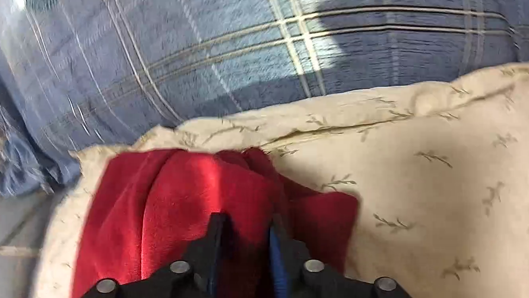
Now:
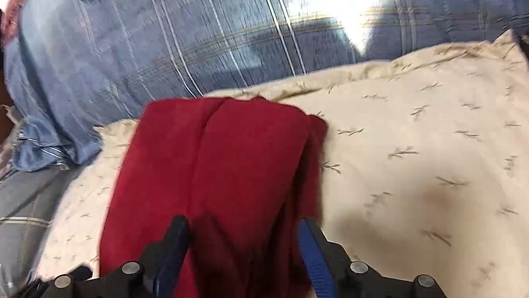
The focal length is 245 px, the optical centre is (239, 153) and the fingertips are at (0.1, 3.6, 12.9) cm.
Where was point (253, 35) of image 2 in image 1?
[246, 39]
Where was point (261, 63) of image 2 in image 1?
[259, 81]
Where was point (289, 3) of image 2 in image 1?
out of view
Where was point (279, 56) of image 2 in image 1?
[287, 70]
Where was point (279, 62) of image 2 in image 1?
[286, 78]
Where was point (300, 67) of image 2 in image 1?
[317, 87]
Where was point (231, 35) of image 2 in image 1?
[213, 41]
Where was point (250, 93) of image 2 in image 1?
[244, 126]
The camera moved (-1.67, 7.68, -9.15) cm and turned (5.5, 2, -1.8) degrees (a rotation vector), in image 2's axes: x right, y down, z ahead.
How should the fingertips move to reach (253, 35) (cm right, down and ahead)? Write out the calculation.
Match in image 1: (246, 39)
Lens distortion: too large to triangulate
Depth ≈ 28.7 cm
Right of the camera ≈ 1.9 cm
Down from the camera ≈ -15.2 cm
From the fingertips = (right, down, depth) - fingertips = (1.9, -15.2, 28.7) - (0.1, 3.6, 12.9) = (1.8, -18.8, 15.8) cm
Would closing now pinch that exact spot? no
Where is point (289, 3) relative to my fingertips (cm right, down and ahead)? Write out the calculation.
Match in image 1: out of view, so can't triangulate
Depth ≈ 25.2 cm
Right of the camera ≈ 6.1 cm
Down from the camera ≈ -18.2 cm
From the fingertips = (right, down, depth) - fingertips = (6.1, -18.2, 25.2) - (0.1, 3.6, 12.9) = (6.0, -21.8, 12.3) cm
Would closing now pinch that exact spot? no
